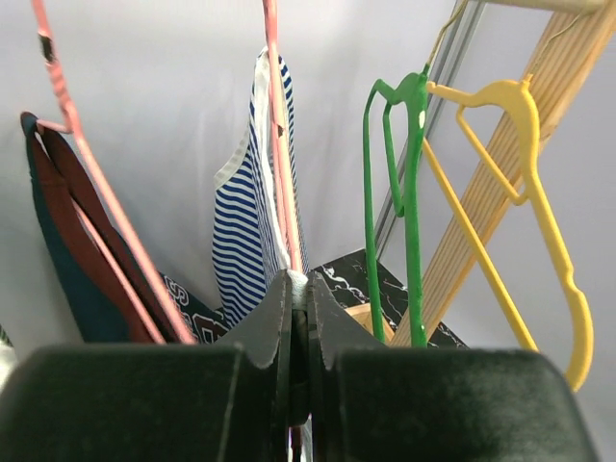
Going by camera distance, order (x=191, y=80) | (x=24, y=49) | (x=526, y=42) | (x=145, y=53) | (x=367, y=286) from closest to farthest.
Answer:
(x=24, y=49) → (x=145, y=53) → (x=191, y=80) → (x=526, y=42) → (x=367, y=286)

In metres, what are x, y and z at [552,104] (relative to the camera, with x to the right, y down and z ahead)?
(0.202, -0.108, 0.308)

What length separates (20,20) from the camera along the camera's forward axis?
0.290 metres

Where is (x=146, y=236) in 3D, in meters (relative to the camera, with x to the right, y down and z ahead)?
(-0.212, 0.002, 0.488)

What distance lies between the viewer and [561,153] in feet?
1.703

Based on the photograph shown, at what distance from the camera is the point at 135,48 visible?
13.66 inches

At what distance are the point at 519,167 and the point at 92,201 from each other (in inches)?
15.03

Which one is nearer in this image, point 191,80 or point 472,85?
point 191,80

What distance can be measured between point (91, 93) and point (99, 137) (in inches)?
1.75

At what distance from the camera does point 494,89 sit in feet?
1.143

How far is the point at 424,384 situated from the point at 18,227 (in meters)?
0.470

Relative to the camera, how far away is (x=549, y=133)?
326 mm

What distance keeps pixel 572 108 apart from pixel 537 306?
0.307 metres

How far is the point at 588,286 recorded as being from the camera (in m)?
0.536

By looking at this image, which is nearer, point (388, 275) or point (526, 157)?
point (526, 157)

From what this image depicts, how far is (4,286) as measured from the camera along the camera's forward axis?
1.365ft

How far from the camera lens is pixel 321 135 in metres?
0.566
